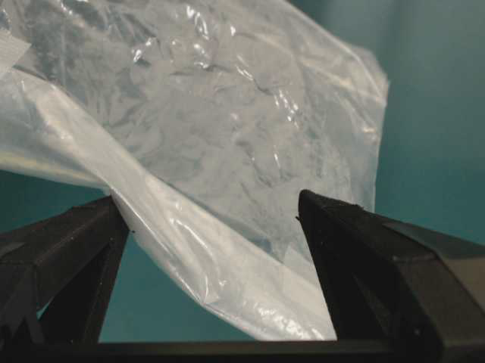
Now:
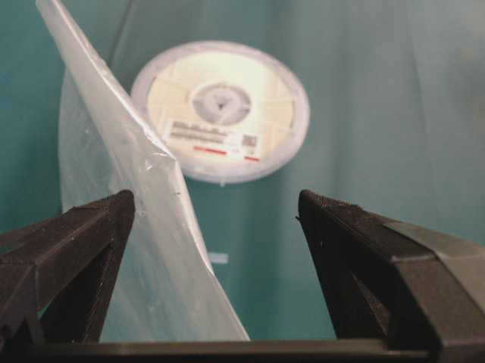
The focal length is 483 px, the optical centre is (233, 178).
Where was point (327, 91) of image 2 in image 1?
out of view
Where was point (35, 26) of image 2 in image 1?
out of view
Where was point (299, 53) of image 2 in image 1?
out of view
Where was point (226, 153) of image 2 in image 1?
out of view
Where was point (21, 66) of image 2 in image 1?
out of view
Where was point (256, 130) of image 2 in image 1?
out of view
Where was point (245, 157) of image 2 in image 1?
out of view
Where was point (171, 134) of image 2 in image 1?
out of view
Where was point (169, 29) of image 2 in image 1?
out of view
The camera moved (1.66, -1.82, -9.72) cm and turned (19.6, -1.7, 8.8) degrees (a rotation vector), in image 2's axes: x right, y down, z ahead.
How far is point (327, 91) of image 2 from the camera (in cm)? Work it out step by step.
Same point in image 1: out of view, so can't triangulate
Estimated depth ~ 48.4 cm
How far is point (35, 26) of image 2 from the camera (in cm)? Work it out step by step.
Same point in image 1: out of view, so can't triangulate
Estimated depth ~ 48.9 cm
